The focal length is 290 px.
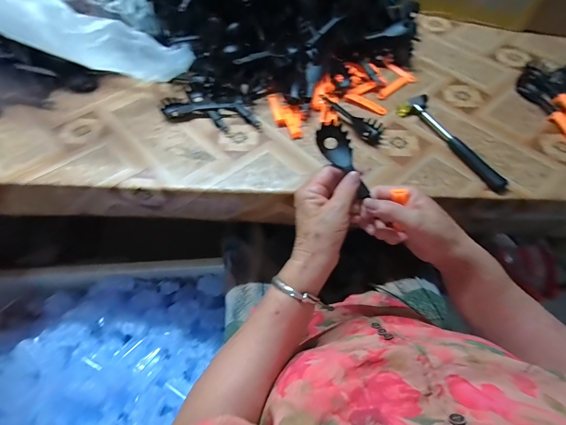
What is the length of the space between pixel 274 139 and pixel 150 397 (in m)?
0.521

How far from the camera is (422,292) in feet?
1.606

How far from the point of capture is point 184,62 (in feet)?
1.664

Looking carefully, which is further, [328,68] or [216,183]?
[328,68]

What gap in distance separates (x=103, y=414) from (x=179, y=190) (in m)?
0.451

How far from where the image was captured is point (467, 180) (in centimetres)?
43.2

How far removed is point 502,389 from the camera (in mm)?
233

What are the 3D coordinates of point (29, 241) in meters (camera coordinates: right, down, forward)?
(-0.860, 0.098, 0.968)

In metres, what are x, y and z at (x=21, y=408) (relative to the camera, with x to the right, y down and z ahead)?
(-0.492, 0.369, 0.537)

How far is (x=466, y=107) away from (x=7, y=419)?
1.011 metres

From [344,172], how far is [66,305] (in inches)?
29.52

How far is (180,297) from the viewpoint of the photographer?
0.702 m

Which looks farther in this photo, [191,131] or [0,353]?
[0,353]

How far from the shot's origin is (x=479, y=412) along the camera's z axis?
21.5 centimetres

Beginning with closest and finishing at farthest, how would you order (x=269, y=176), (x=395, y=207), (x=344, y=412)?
(x=344, y=412) < (x=395, y=207) < (x=269, y=176)

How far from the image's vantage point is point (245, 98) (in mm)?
529

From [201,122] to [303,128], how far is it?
0.176m

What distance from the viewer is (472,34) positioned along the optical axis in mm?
655

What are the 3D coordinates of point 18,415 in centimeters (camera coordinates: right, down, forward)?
(-49.1, 37.8, 53.1)

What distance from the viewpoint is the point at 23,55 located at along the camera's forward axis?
20.34 inches

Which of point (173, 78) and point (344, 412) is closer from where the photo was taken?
point (344, 412)

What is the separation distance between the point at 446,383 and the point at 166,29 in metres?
0.689

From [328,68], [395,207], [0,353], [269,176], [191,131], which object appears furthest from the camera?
[0,353]
